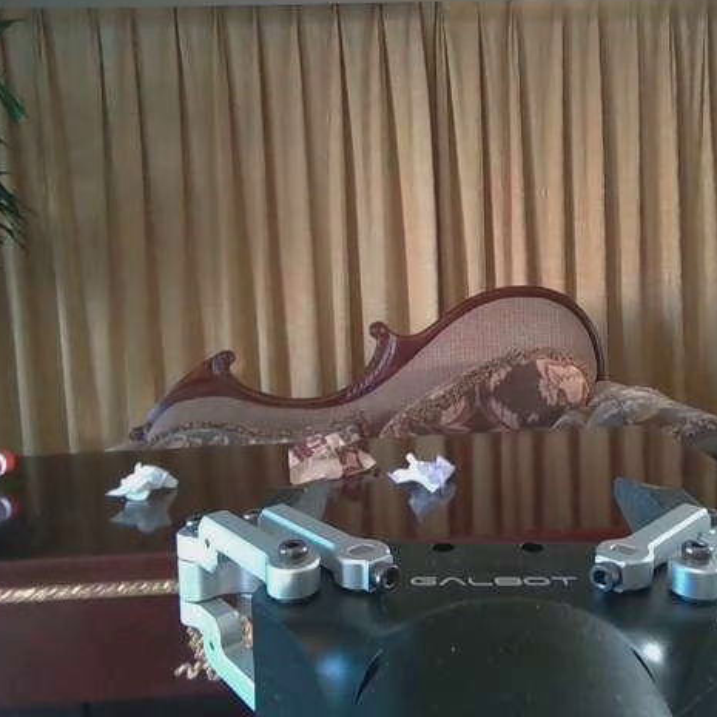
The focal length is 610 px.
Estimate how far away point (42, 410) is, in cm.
267.0
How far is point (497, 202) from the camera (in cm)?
275.8
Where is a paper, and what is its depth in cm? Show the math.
Pixel: (147, 478)
Edges: (121, 481), (176, 481)
Size in pixels = 176 − 121 = 55 px
Actual size ≈ 6.5 cm
Depth = focal length × actual size / size in pixels = 610 × 6.5 / 55 = 72.1 cm
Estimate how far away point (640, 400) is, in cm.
177.7
